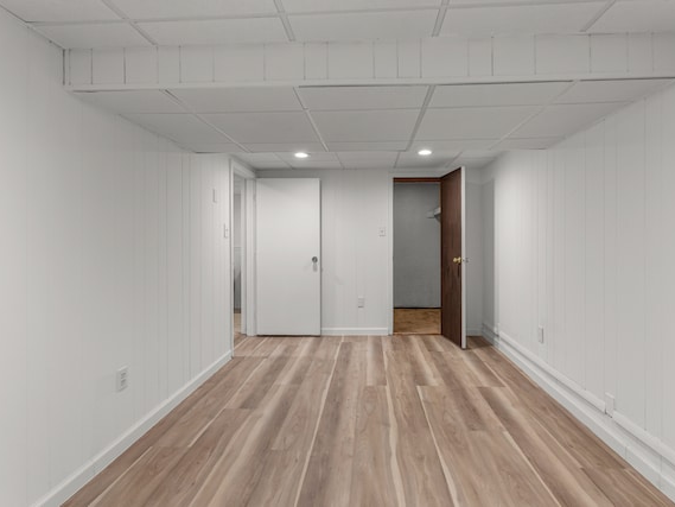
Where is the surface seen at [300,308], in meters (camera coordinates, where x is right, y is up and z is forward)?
(-0.45, -0.66, 5.05)

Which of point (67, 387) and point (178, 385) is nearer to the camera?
point (67, 387)

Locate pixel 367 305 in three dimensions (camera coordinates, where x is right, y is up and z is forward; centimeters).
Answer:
(37, -65, 512)

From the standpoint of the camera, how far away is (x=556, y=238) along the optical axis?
297 cm

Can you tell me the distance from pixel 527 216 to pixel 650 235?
1637 mm

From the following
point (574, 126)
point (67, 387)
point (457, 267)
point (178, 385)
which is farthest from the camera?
point (457, 267)

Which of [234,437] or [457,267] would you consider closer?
[234,437]

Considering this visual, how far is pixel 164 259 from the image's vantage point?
9.26 ft

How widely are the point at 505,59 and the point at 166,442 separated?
2.67 m

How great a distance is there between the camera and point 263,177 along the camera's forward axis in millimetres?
5117

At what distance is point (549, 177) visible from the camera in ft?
10.1

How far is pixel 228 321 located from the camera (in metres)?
4.10

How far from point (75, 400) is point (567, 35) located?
2732mm

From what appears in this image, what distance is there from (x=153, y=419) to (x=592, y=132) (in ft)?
10.6

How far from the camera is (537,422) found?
2616mm

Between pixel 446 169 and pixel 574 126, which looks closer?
pixel 574 126

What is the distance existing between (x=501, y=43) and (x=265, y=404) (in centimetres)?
263

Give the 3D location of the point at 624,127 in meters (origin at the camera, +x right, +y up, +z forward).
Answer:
(1.52, 0.67, 2.14)

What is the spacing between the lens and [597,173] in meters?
2.41

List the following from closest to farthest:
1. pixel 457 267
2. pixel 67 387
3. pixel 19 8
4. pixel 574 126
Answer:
pixel 19 8, pixel 67 387, pixel 574 126, pixel 457 267

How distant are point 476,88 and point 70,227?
77.3 inches

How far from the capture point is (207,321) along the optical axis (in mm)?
3572

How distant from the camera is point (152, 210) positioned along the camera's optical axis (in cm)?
264
